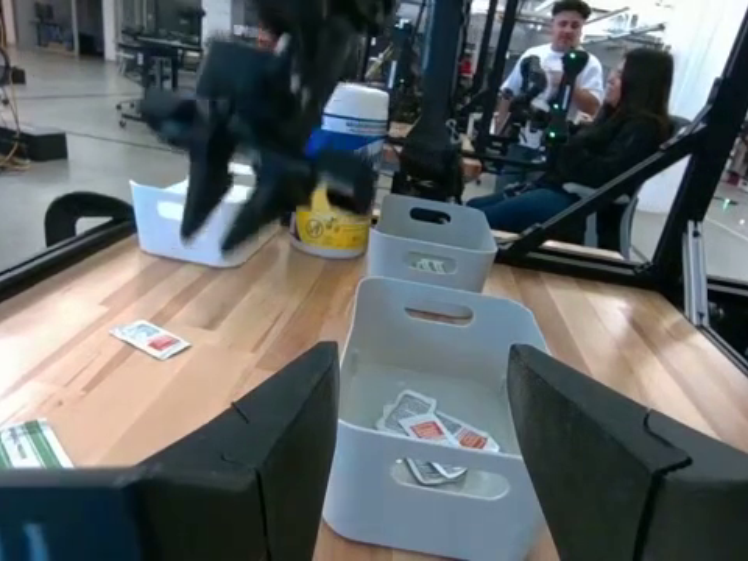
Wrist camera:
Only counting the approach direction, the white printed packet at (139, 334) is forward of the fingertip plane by 29.2 cm.
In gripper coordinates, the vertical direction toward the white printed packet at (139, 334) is down.
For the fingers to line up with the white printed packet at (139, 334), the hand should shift 22.3 cm to the left.
